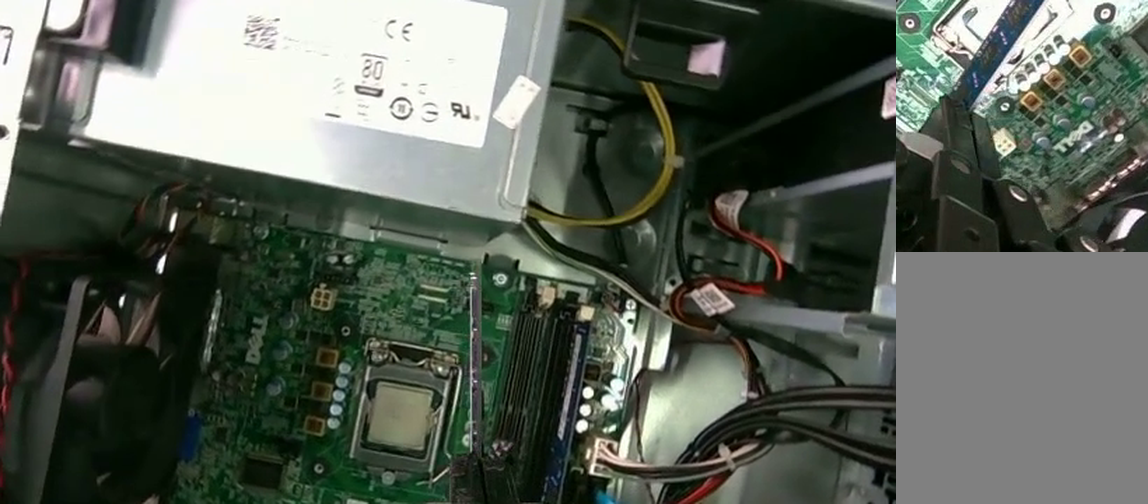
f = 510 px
point-to-point distance the green motherboard seen at column 1111, row 41–the processor socket seen at column 986, row 9: 74 millimetres.
the processor socket seen at column 986, row 9 depth from viewpoint: 277 millimetres.
more remote of the surface at column 944, row 64 and the surface at column 1076, row 166: The surface at column 1076, row 166.
foreground pick, the green motherboard seen at column 1111, row 41 vs the surface at column 914, row 173: The surface at column 914, row 173.
sensor-to-surface at column 1011, row 173 distance: 333 millimetres.
